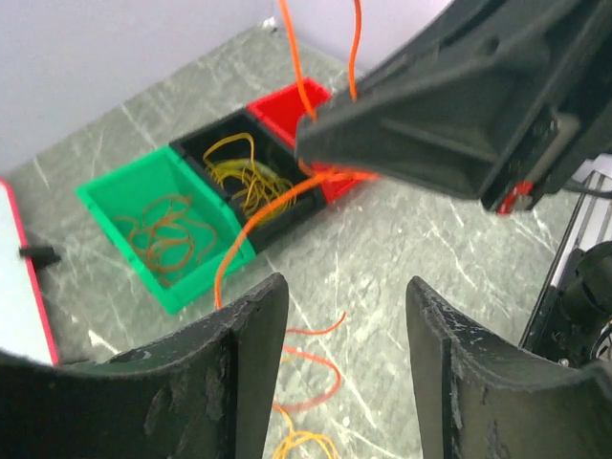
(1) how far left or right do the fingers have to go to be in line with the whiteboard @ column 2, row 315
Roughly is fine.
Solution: Left: 36 cm
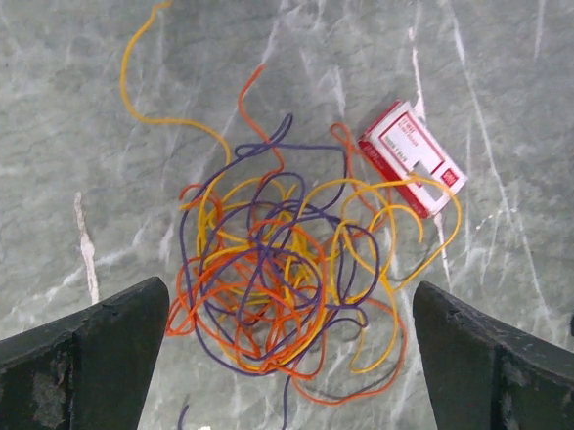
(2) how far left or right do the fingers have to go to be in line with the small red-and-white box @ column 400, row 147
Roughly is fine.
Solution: Right: 6 cm
